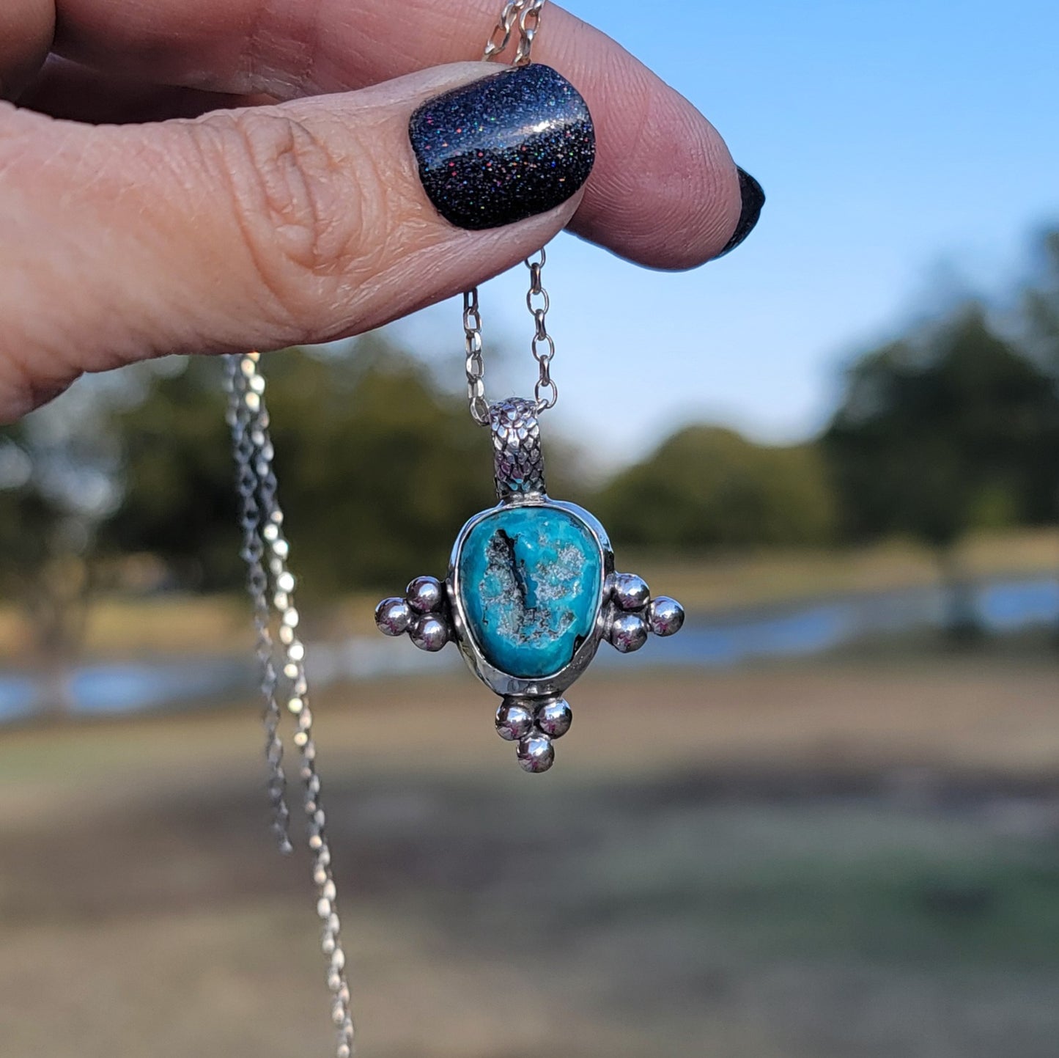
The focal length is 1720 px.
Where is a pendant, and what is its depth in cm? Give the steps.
Position in the image: (528, 594)
Endpoints: (511, 397), (544, 769)
Span in pixels = √((544 - 511)² + (769 - 397)²) = 373 px
Actual span ≈ 3.6 cm
Depth = focal length × actual span / span in pixels = 1720 × 3.6 / 373 = 16.6 cm
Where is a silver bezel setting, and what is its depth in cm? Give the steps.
Position in the image: (580, 653)
Endpoints: (513, 693), (551, 499)
Span in pixels = √((551 - 513)² + (693 - 499)²) = 198 px
Actual span ≈ 1.9 cm
Depth = focal length × actual span / span in pixels = 1720 × 1.9 / 198 = 16.5 cm
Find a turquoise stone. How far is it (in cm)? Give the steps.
Position in the image: (530, 589)
Endpoints: (528, 678), (533, 507)
Span in pixels = √((533 - 528)² + (678 - 507)²) = 171 px
Actual span ≈ 1.7 cm
Depth = focal length × actual span / span in pixels = 1720 × 1.7 / 171 = 17.1 cm
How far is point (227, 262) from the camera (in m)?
0.149
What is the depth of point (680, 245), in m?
0.196
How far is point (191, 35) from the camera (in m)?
0.191
